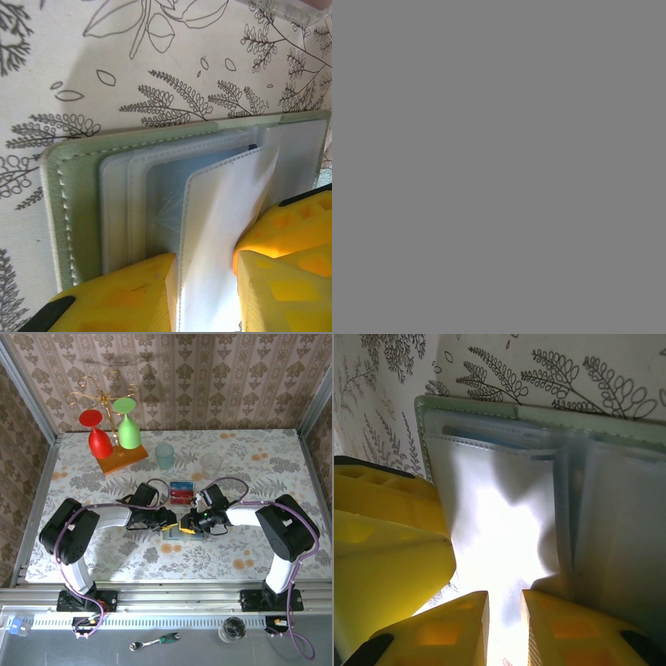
1. in gripper-cam coordinates, is the pale green wallet seen at (69, 207) an up move or a down move? Format: JSON
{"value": "up"}
2. Which way is the pale green wallet seen at (69, 207) from the gripper, left or right? Format: JSON
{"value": "left"}
3. I want to know how far the pale green wallet seen at (69, 207) is from the camera. (Unit: centimeters) Format: JSON
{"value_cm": 6.9}
